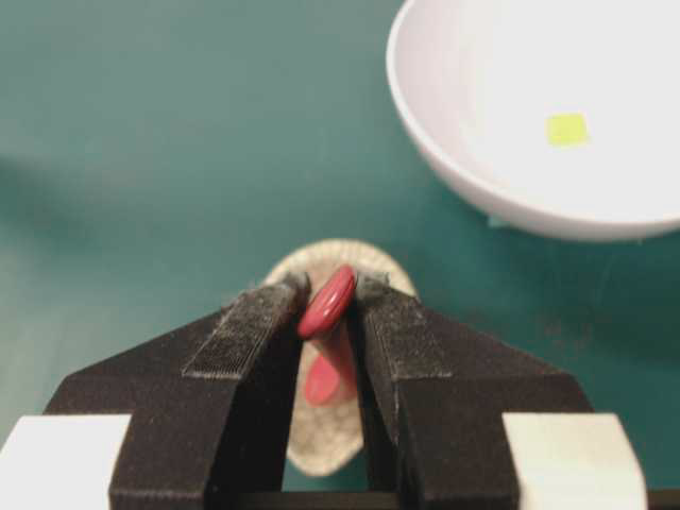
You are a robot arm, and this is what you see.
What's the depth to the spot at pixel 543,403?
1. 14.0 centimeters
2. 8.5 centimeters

2. 8.5 centimeters

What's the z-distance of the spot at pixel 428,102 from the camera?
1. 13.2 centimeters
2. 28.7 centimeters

2. 28.7 centimeters

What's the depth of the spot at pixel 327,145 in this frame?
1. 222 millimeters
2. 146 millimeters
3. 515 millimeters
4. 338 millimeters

4. 338 millimeters

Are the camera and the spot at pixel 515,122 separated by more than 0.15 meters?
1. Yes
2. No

1. Yes

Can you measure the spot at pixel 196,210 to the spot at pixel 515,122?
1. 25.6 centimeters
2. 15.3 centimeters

2. 15.3 centimeters

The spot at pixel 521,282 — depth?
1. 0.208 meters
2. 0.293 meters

2. 0.293 meters

